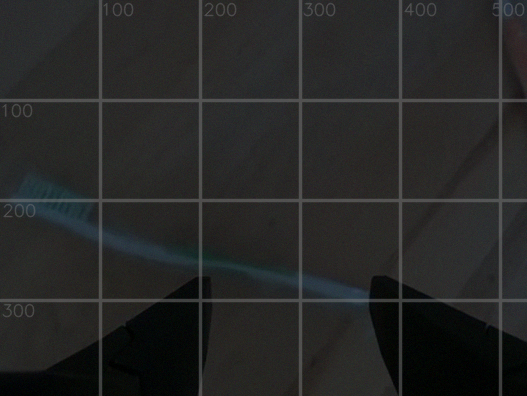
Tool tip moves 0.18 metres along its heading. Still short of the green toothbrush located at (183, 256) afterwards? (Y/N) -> N.
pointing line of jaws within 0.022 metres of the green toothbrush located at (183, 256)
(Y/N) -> N.
